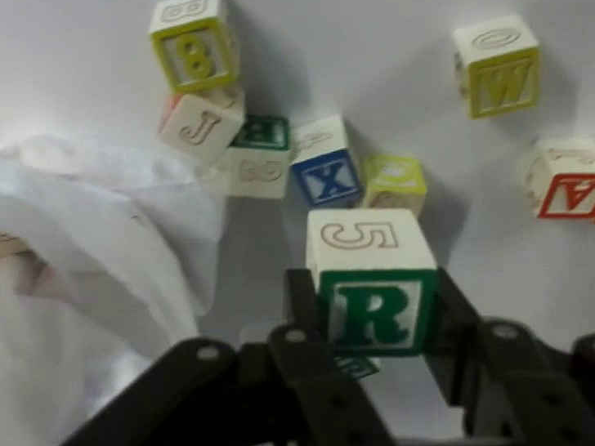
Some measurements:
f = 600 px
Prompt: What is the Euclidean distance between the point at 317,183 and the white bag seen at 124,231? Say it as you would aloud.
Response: ten centimetres

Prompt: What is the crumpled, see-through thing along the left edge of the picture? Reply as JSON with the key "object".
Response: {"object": "white plastic bag"}

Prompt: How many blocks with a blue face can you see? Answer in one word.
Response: One

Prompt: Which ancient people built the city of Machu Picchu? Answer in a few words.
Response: The Inca

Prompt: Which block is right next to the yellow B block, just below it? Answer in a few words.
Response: The block with a J

